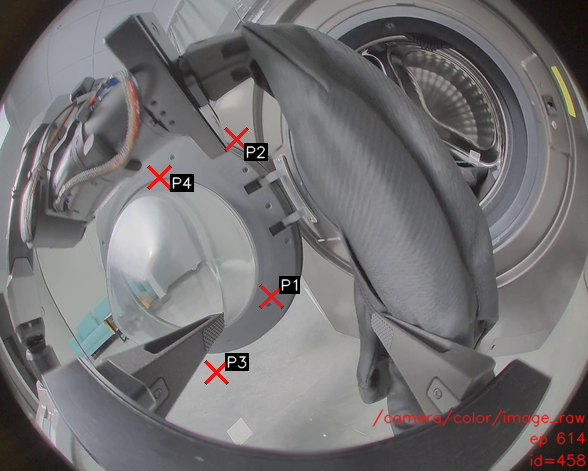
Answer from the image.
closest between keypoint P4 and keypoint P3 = keypoint P4
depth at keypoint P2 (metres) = 0.281
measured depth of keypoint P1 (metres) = 0.279
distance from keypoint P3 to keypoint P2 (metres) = 0.842
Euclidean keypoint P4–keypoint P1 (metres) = 0.288
